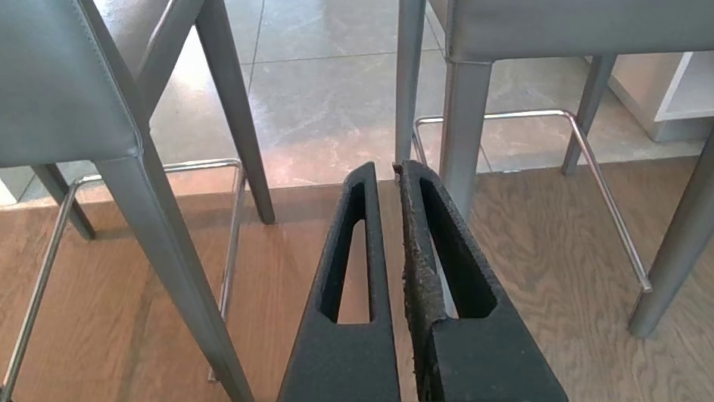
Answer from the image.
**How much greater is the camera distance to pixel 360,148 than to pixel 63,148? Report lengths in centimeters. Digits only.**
83.1

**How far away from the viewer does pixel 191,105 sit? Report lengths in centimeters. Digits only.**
137.1

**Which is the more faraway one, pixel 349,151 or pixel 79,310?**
pixel 349,151

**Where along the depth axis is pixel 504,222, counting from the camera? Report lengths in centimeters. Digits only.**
100.9

